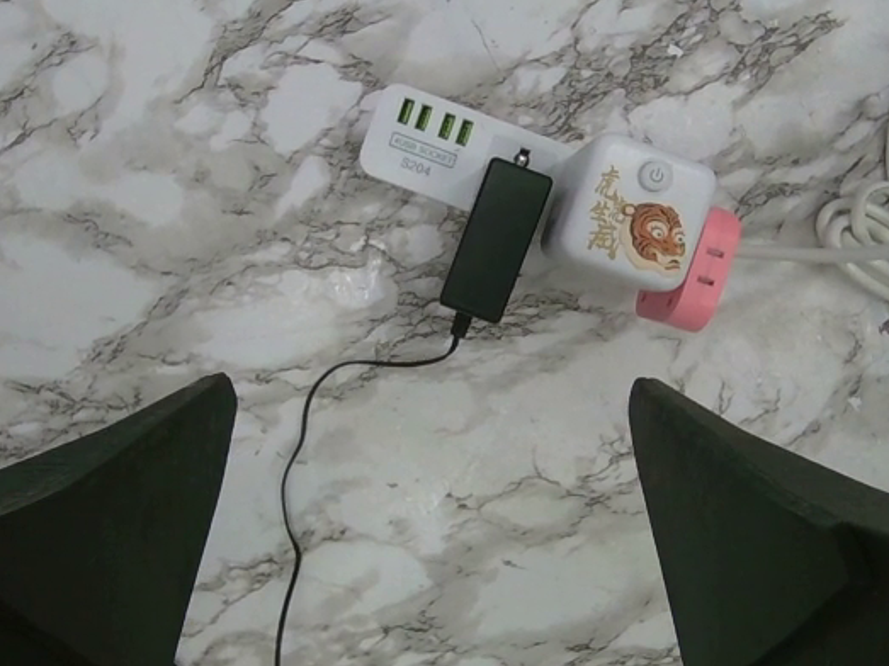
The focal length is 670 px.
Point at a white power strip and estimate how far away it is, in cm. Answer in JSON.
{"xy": [430, 146], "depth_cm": 33.7}
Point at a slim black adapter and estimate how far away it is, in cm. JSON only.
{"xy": [514, 192], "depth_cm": 29.5}
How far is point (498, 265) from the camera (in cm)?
29.9
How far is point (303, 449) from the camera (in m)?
0.386
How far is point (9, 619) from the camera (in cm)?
7.5
